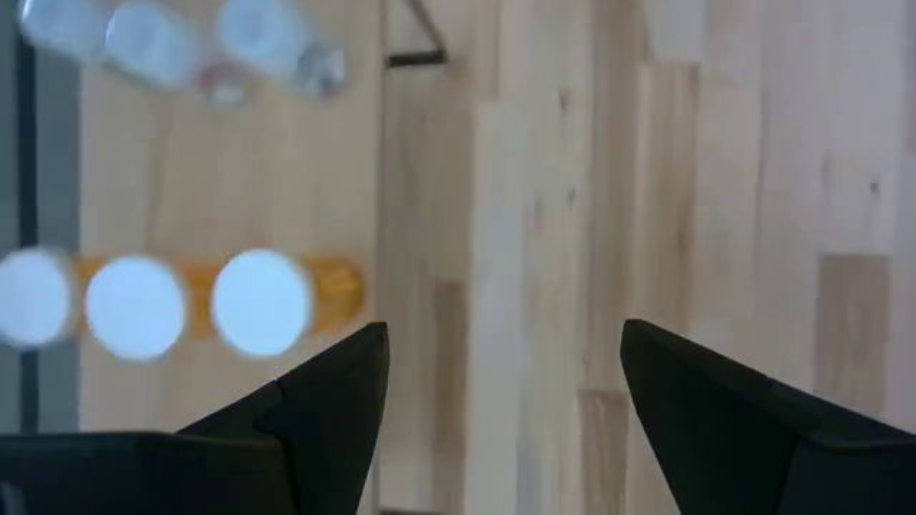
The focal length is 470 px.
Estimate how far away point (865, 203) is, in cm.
33.6
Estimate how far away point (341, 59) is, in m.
0.256
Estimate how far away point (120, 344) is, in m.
0.200
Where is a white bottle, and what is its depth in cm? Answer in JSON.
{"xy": [272, 40], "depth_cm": 20.1}
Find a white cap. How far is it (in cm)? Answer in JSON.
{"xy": [262, 305], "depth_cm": 18.9}
